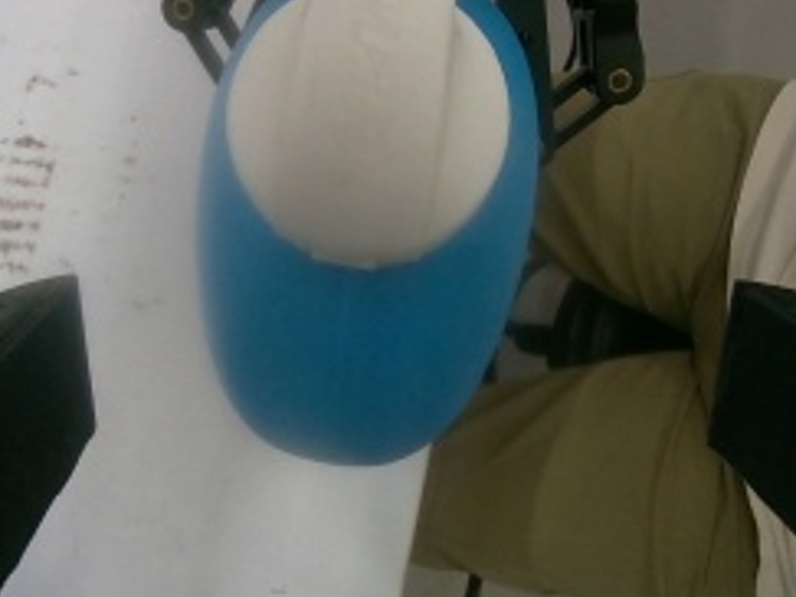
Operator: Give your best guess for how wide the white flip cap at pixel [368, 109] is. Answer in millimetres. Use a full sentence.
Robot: The physical width of the white flip cap at pixel [368, 109] comes out to 34 millimetres.
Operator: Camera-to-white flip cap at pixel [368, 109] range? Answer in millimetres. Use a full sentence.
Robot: The picture puts the white flip cap at pixel [368, 109] at a depth of 77 millimetres.
